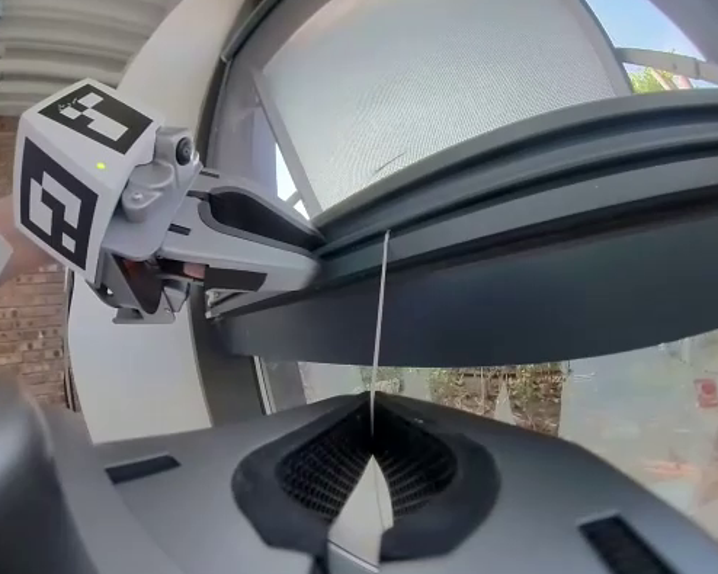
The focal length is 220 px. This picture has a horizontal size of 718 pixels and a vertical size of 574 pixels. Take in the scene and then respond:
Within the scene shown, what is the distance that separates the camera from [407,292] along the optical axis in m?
0.14

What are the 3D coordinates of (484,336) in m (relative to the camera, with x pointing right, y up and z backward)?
(0.070, -0.028, -0.110)

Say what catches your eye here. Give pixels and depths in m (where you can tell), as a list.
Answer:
- thin white pull cord [378, 327]
- bar [566, 289]: 0.081 m

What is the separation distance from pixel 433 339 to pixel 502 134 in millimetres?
121

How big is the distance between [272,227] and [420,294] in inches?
4.88

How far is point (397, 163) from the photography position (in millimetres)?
451

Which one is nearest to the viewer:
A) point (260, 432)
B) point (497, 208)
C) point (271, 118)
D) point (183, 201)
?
point (260, 432)

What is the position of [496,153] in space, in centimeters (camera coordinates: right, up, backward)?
(6.8, 6.8, -8.8)

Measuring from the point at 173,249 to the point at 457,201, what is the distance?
0.15 metres

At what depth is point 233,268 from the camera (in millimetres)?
114

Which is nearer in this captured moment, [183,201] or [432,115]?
[183,201]

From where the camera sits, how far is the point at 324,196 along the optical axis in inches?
23.17

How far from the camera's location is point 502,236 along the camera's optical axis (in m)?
0.09

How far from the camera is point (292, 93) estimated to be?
1.643 ft

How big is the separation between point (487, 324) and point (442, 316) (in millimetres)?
27

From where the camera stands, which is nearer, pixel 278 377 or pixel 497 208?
pixel 497 208

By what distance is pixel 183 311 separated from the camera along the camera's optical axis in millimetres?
396

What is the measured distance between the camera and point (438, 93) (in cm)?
34.5
